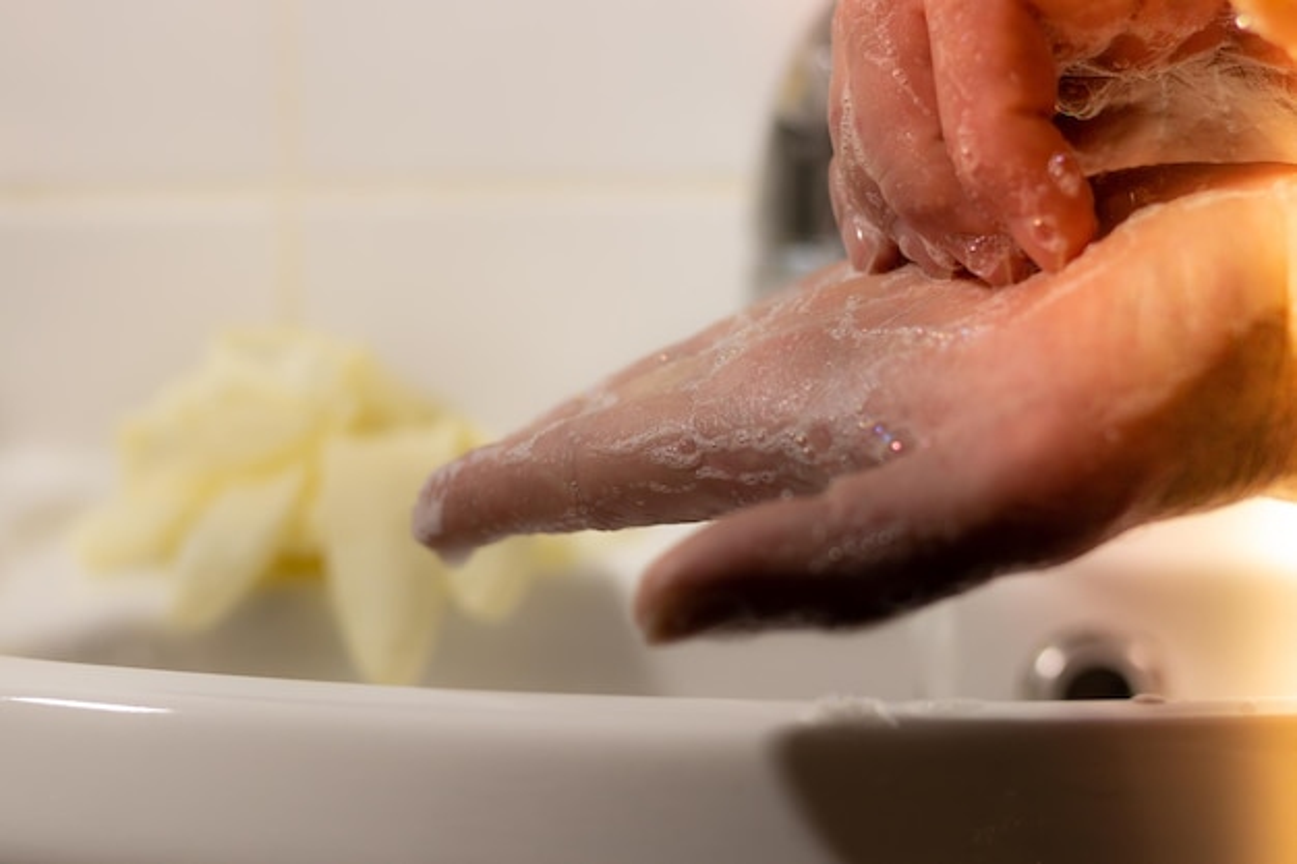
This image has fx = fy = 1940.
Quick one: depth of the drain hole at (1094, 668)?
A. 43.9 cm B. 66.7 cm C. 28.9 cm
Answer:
A.
